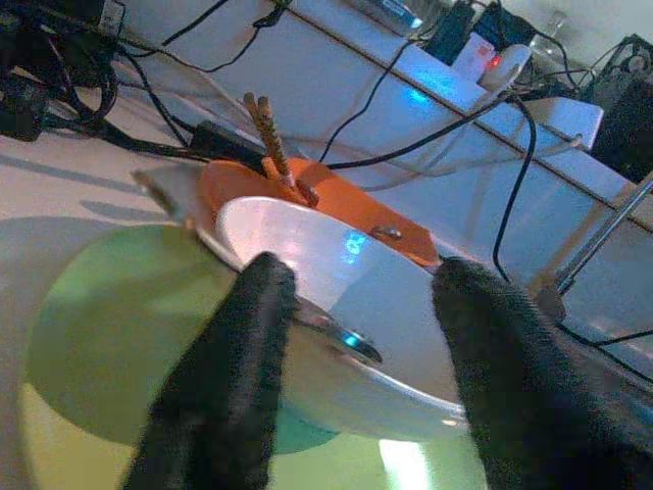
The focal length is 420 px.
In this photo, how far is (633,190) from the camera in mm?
538

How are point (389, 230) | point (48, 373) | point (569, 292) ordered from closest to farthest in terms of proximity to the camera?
1. point (48, 373)
2. point (389, 230)
3. point (569, 292)

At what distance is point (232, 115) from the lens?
0.53 m

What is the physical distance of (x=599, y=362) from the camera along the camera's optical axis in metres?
0.59

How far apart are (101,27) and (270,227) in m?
0.38

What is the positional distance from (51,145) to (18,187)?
0.09m

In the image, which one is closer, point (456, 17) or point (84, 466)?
point (84, 466)

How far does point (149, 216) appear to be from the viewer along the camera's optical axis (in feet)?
0.96

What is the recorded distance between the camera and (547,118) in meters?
0.51

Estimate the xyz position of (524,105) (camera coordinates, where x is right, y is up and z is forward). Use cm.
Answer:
(24.7, 17.8, 51.5)

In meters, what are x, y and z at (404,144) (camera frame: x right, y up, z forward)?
(0.098, 0.133, 0.532)

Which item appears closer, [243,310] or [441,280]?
[243,310]

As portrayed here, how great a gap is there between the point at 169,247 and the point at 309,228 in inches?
3.25

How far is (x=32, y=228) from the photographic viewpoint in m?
0.22

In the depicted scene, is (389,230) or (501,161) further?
(501,161)

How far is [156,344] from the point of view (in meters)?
0.17

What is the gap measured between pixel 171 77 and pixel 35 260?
0.39 meters

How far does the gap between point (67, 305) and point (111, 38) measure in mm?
430

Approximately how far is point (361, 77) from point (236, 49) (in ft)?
0.52

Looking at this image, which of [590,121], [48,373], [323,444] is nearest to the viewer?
[48,373]

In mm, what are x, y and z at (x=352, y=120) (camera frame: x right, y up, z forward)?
(30, 161, 525)

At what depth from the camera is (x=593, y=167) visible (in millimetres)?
533

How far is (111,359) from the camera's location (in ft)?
0.51
